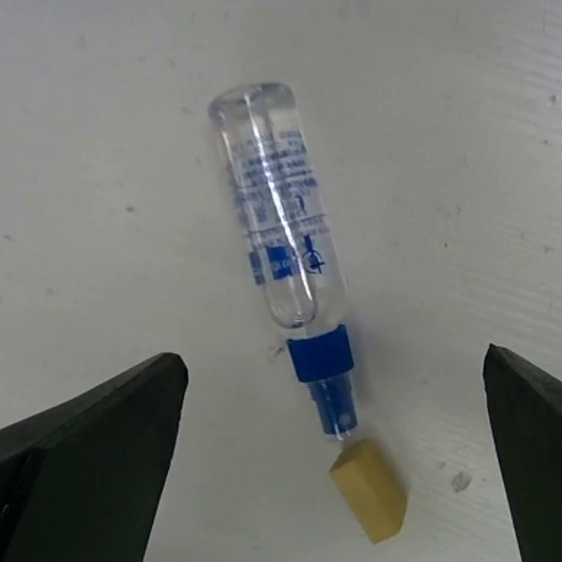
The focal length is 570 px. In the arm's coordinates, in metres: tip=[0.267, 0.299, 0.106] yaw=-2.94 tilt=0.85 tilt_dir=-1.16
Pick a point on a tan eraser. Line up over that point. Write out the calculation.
Tan eraser: at (365, 480)
Spot straight below the gripper: (387, 329)
Gap right in the image ≈ -0.006 m
Gap up in the image ≈ -0.055 m
Image right, in the arm's axes = (cos(yaw), sin(yaw)) = (cos(-2.94), sin(-2.94)) = (-0.980, -0.200)
Image up, in the arm's axes = (-sin(yaw), cos(yaw)) = (0.200, -0.980)
Move = gap right · image right + gap up · image up = -0.006 · (-0.980, -0.200) + (-0.055) · (0.200, -0.980) = (-0.005, 0.055) m
New position = tip + move = (0.267, 0.299) + (-0.005, 0.055) = (0.262, 0.354) m
Distance to move = √((-0.005)² + 0.055²) = 0.055 m
Lined up already (within 0.02 m)? 0.055 ≥ 0.02, so no
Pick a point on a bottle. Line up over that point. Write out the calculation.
Bottle: at (255, 118)
Spot straight below the gripper: (387, 329)
Gap right in the image ≈ -0.045 m
Gap up in the image ≈ 0.080 m
Image right, in the arm's axes = (cos(yaw), sin(yaw)) = (cos(-2.94), sin(-2.94)) = (-0.980, -0.200)
Image up, in the arm's axes = (-sin(yaw), cos(yaw)) = (0.200, -0.980)
Move = gap right · image right + gap up · image up = -0.045 · (-0.980, -0.200) + 0.080 · (0.200, -0.980) = (0.060, -0.069) m
New position = tip + move = (0.267, 0.299) + (0.060, -0.069) = (0.327, 0.230) m
Distance to move = √(0.060² + (-0.069)²) = 0.091 m
Lined up already (within 0.02 m)? 0.091 ≥ 0.02, so no
